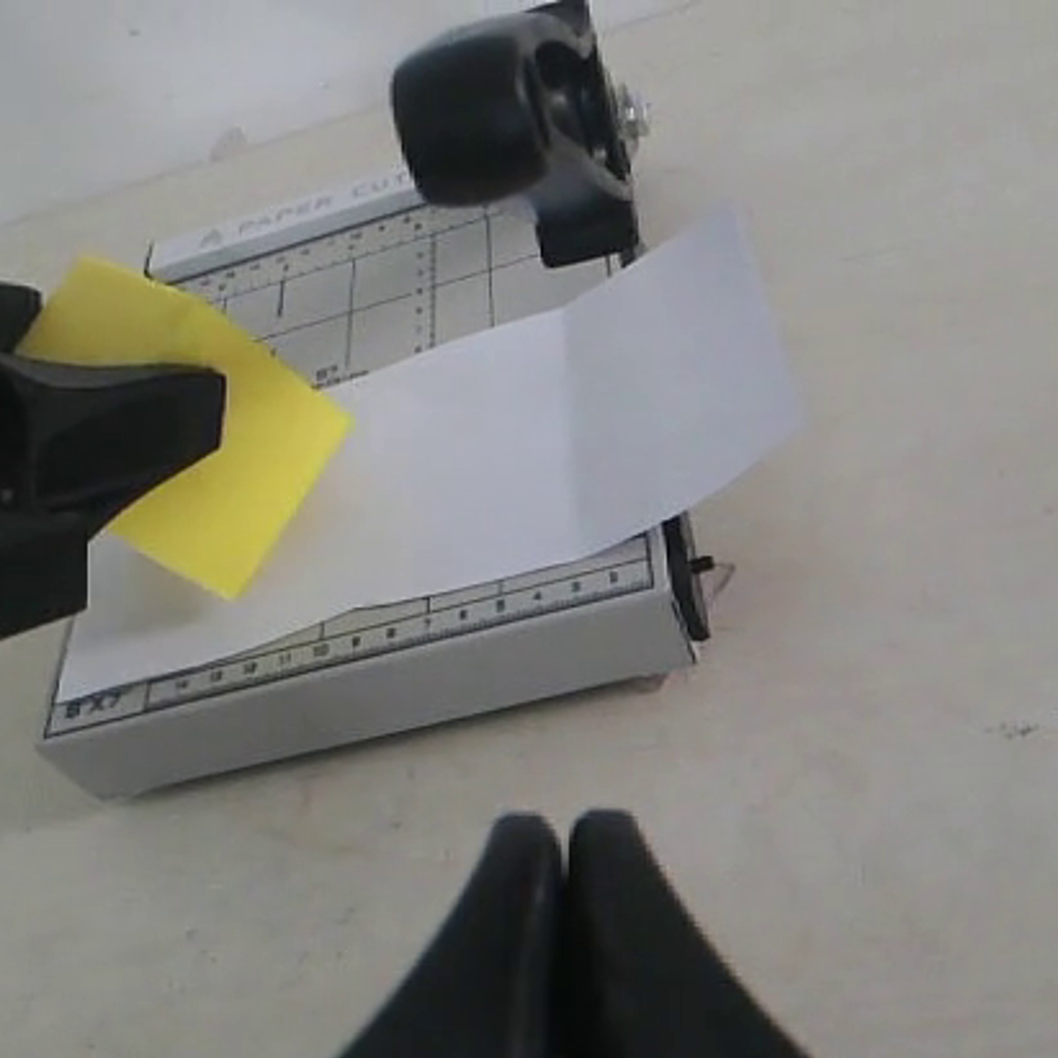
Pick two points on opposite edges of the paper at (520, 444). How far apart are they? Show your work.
True size ≈ 21.4 cm
Edges: (68, 651), (773, 330)
Size in pixels = √((773 − 68)² + (651 − 330)²) = 775 px
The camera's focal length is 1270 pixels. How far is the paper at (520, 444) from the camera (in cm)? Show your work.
Distance from the camera = focal length × true size / size in pixels = 1270 × 21.4 / 775 = 35.1 cm
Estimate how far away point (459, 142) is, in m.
0.155
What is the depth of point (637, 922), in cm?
9.4
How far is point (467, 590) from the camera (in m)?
0.330
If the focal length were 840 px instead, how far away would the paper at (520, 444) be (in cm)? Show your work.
Distance from the camera = focal length × true size / size in pixels = 840 × 21.4 / 775 = 23.2 cm
